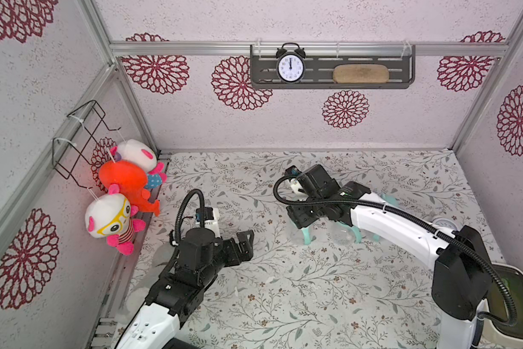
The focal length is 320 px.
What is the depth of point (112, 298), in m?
0.896
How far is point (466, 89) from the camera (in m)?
1.086
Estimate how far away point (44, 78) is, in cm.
72.0
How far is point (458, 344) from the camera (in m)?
0.596
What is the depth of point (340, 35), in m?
0.934
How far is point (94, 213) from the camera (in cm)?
81.6
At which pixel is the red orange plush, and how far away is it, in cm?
(131, 183), 91.3 cm
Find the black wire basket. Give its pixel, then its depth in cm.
(69, 148), 76.3 cm
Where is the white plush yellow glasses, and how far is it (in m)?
(111, 214), 0.818 m
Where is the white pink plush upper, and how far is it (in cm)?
(139, 151), 95.2 cm
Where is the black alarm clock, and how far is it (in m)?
(290, 57), 0.909 m
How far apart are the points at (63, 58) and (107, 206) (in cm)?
38.0
